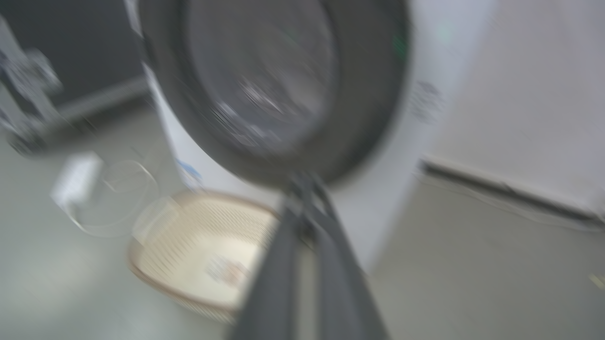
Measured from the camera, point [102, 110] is 120.9 centimetres away.
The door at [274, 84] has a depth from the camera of 46.0 centimetres.
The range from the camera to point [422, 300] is 60.1 centimetres.
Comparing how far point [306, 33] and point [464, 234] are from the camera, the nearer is point [306, 33].
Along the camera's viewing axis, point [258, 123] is 52.3 centimetres out.
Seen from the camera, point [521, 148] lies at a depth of 75.5 centimetres.
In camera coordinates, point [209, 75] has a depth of 49.4 centimetres.
